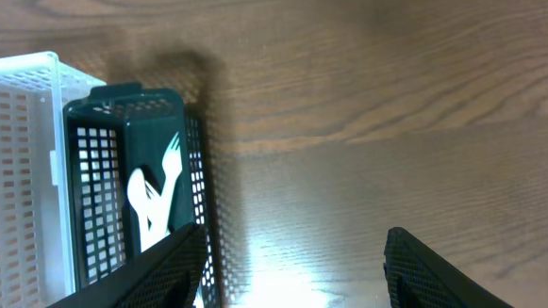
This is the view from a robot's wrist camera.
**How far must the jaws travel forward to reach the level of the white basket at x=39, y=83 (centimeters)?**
28.1

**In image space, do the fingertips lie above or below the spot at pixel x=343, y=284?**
above

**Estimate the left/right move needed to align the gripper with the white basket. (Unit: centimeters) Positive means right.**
-30.5

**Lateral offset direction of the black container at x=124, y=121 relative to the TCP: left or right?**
left

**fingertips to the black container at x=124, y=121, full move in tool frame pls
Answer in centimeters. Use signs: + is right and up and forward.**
-21.0, -6.7, 27.8

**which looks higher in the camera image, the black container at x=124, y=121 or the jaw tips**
the black container at x=124, y=121

